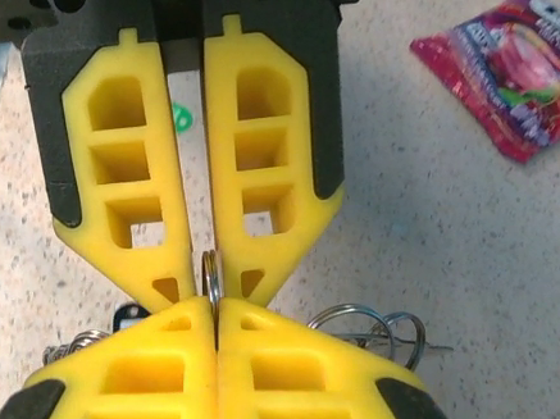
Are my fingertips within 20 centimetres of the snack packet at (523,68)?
no
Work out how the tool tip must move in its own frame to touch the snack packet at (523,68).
right: 24.4 centimetres, down: 5.2 centimetres, forward: 31.0 centimetres
